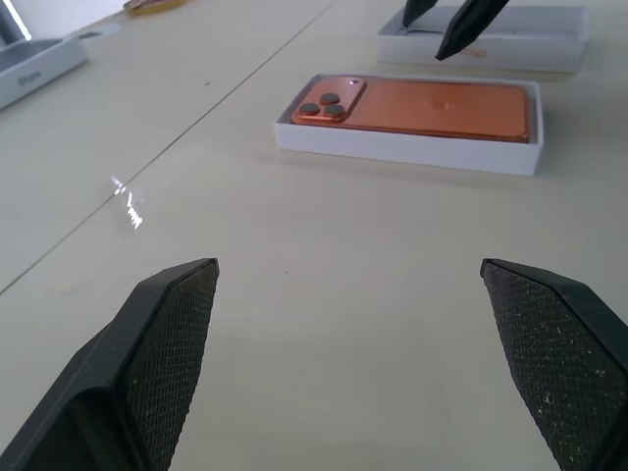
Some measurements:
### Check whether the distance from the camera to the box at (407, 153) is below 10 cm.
No

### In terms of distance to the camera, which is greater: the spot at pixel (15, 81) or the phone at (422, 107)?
The spot at pixel (15, 81)

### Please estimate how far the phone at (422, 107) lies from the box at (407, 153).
4.3 cm

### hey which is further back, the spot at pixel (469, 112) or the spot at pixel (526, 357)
The spot at pixel (469, 112)

